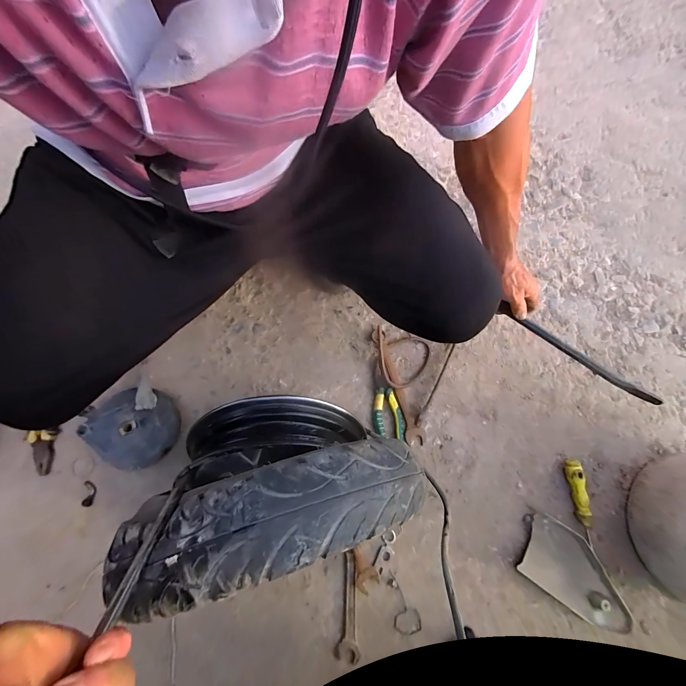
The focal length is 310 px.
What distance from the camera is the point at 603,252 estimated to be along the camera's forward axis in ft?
2.45

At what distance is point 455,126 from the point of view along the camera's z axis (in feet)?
1.05

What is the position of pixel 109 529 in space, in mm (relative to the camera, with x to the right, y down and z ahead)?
(-427, 341, 564)

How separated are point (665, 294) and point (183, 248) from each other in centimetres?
101.0

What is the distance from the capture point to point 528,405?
25.61 inches

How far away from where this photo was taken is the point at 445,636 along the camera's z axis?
541 millimetres

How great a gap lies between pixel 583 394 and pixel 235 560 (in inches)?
28.76

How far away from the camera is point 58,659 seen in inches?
7.33

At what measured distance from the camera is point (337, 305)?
698 mm

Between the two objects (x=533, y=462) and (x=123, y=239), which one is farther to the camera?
(x=533, y=462)

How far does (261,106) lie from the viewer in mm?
209

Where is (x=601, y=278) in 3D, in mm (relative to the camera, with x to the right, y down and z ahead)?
(614, -154, 733)

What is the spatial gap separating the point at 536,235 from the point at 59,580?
1216 mm

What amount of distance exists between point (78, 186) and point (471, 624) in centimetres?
87.9

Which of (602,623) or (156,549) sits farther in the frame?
(602,623)

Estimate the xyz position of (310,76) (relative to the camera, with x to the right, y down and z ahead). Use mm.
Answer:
(-22, -179, 207)

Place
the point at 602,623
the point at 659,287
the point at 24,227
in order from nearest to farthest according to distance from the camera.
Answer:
the point at 24,227 < the point at 602,623 < the point at 659,287

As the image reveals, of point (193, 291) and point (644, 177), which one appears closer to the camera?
point (193, 291)

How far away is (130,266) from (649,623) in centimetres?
103.7

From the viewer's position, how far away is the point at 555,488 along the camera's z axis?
0.60 meters

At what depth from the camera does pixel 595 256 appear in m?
0.75

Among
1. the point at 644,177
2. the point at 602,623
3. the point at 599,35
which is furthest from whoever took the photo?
the point at 599,35

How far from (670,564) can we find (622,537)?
0.222 feet
